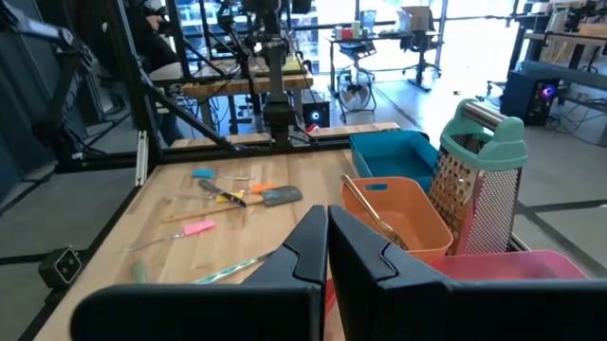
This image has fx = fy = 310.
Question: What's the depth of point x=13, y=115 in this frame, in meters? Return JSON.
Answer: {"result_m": 2.581}

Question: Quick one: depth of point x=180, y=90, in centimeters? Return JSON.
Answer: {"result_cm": 180.7}

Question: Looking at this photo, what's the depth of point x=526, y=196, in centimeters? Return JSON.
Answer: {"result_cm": 209.5}

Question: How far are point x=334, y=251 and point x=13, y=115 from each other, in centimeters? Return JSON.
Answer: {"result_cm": 351.9}

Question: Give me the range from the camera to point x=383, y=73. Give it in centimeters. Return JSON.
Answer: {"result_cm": 486.3}

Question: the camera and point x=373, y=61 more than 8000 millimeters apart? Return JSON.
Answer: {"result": false}

